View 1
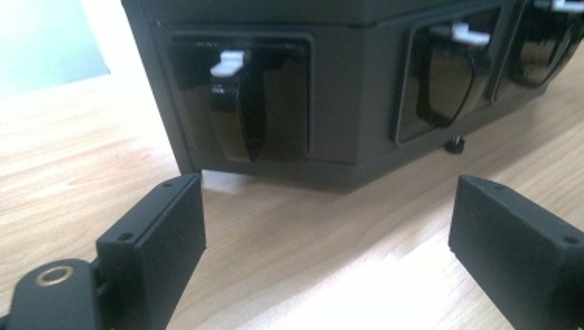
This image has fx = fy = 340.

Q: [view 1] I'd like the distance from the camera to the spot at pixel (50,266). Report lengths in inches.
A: Maybe 2.5in.
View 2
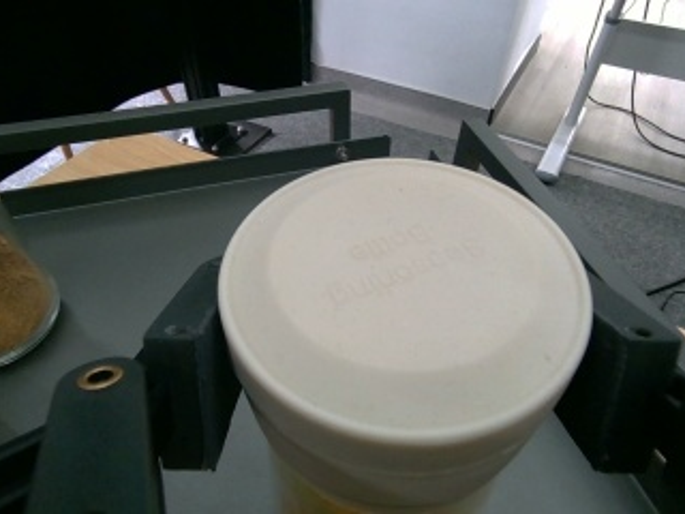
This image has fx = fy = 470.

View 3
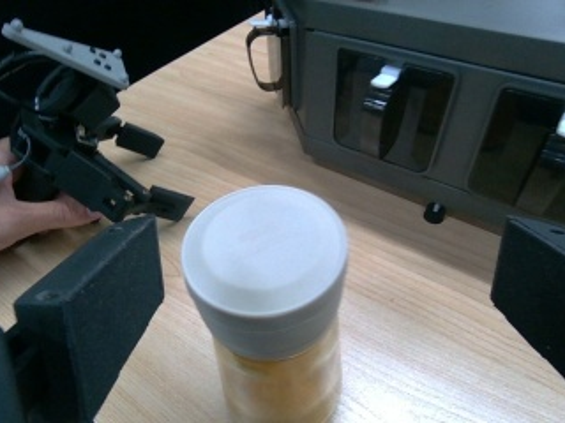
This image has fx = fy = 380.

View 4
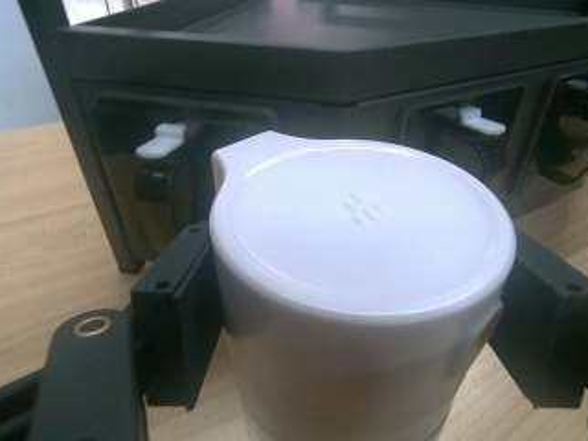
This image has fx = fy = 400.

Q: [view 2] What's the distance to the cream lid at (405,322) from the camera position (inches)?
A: Roughly 2.7in from the viewpoint.
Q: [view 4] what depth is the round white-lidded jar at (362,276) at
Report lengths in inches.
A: Looks like 2.7in.
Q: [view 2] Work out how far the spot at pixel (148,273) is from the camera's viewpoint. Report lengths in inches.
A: 9.7in.
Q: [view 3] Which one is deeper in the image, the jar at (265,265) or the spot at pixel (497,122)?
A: The farther one is the spot at pixel (497,122).
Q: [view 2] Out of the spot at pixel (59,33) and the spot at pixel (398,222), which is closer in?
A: The nearer one is the spot at pixel (398,222).
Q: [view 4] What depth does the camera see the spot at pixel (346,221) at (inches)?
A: It's about 3.1in away.
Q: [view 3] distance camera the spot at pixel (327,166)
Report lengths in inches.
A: Close to 13.7in.
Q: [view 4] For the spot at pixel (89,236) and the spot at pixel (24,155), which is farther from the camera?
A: That's the spot at pixel (24,155).
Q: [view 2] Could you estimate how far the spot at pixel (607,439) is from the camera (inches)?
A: About 2.9in.
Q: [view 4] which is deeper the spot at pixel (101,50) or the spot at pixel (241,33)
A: The spot at pixel (241,33) is further.
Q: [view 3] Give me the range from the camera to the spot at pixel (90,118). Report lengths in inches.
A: It's about 10.3in away.
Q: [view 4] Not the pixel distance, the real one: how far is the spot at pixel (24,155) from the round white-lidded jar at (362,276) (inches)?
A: Somewhere around 14.6in.
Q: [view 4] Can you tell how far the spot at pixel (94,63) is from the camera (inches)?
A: 6.1in, roughly.
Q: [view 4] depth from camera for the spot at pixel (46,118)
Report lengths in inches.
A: Depth: 67.8in.
